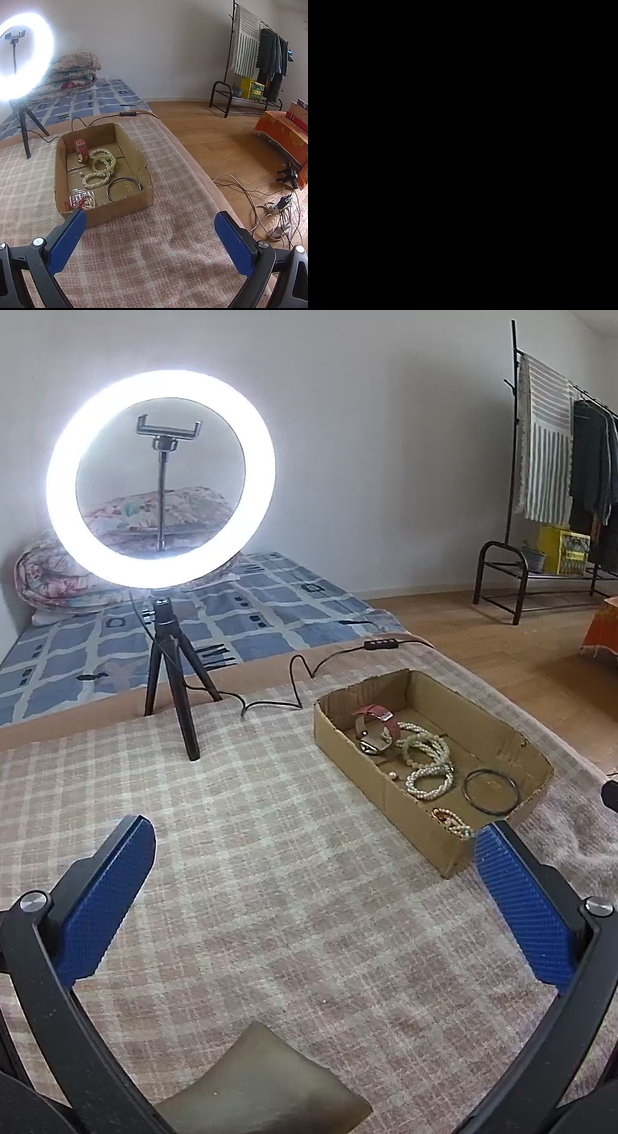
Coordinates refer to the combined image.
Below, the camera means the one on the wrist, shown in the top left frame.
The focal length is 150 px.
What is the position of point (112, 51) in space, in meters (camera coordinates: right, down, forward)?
(-0.422, -1.080, 1.321)

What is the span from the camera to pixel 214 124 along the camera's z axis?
4.760 feet

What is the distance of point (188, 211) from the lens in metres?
0.281

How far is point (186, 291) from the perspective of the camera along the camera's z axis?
0.523ft

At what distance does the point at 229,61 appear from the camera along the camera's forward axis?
1.462 metres

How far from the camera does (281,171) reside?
883 millimetres

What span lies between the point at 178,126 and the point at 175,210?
112.7 centimetres

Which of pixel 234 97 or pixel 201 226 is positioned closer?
pixel 201 226

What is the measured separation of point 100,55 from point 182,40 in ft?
3.099

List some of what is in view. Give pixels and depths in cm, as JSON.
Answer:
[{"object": "blanket", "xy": [148, 266], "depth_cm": 19.1}, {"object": "cardboard box", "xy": [100, 216], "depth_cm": 22.6}]

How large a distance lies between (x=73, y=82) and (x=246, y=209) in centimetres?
141.3

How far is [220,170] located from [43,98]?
1383 mm

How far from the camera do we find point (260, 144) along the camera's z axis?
123.6 centimetres

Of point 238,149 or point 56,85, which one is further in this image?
point 238,149

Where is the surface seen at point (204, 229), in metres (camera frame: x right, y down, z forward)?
(0.095, 0.137, 0.251)

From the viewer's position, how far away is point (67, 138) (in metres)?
0.381

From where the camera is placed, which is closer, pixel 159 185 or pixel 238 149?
pixel 159 185

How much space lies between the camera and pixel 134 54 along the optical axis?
1417mm
